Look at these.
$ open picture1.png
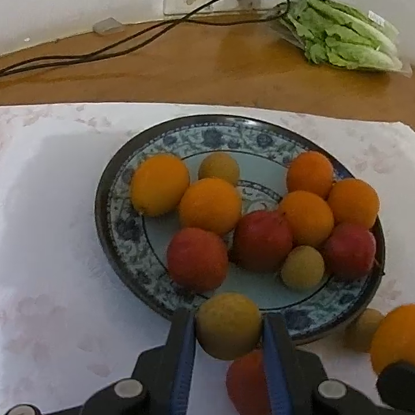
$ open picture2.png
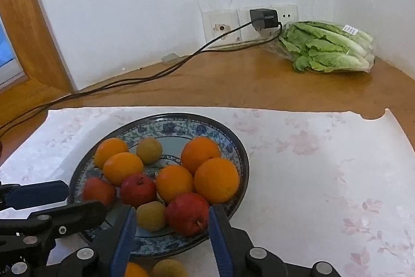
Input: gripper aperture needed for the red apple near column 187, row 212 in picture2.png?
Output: That'd be about 3.2 centimeters.
